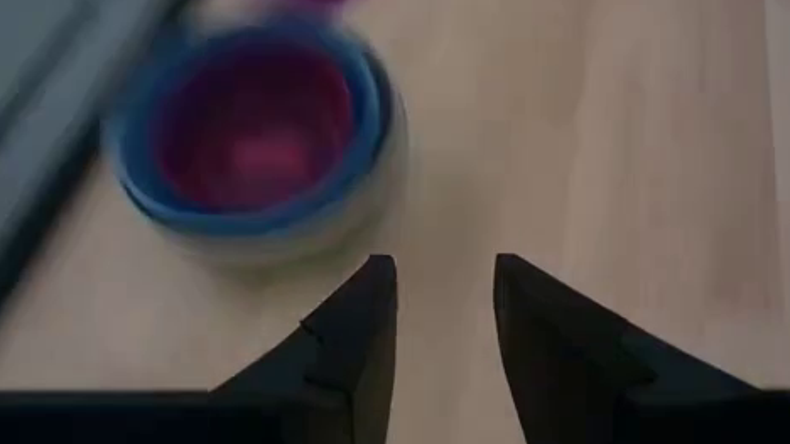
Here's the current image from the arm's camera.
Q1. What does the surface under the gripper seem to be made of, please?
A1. Light wood or wood-look material

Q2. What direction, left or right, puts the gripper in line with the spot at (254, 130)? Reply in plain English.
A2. I'm going with left.

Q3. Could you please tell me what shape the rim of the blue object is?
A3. The rim of the blue object is round.

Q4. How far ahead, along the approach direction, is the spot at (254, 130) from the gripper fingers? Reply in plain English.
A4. It's 24.8 cm.

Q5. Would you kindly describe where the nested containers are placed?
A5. They are resting on a flat, pale brownish surface.

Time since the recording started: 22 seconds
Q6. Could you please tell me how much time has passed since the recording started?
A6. 22 seconds

